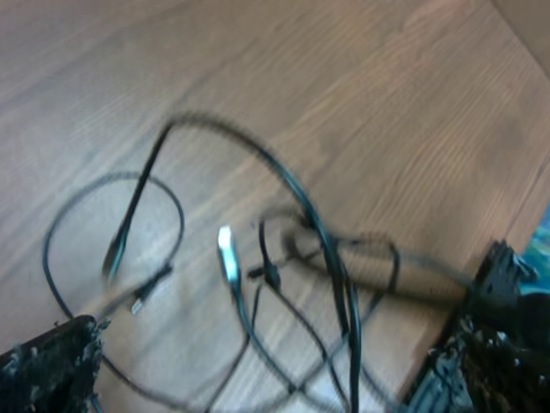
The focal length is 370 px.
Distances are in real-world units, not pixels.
pixel x=234, y=319 / pixel x=325, y=80 distance: 0.357 m.
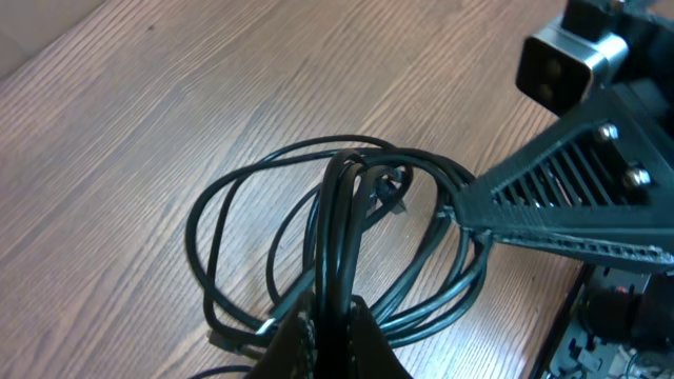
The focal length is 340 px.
pixel x=41, y=298 / pixel x=180, y=252 distance: 0.148 m.
